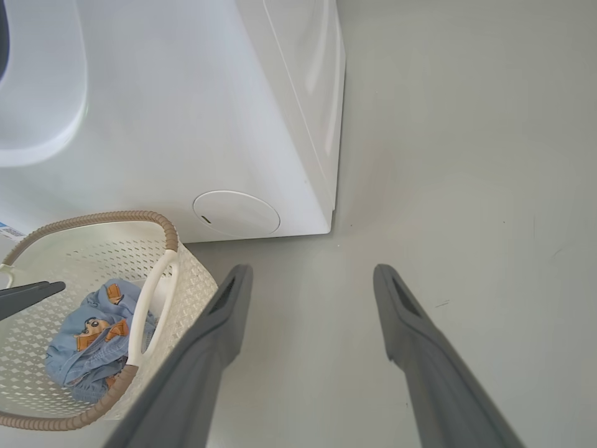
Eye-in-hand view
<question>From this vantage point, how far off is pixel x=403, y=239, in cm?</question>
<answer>37.8 cm</answer>
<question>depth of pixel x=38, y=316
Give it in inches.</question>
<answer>16.2 in</answer>
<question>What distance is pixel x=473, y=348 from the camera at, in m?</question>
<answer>0.297 m</answer>
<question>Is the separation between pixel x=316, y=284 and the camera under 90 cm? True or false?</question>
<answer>True</answer>
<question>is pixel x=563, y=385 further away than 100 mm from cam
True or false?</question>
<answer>True</answer>
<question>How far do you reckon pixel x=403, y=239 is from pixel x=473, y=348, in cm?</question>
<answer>13.9 cm</answer>
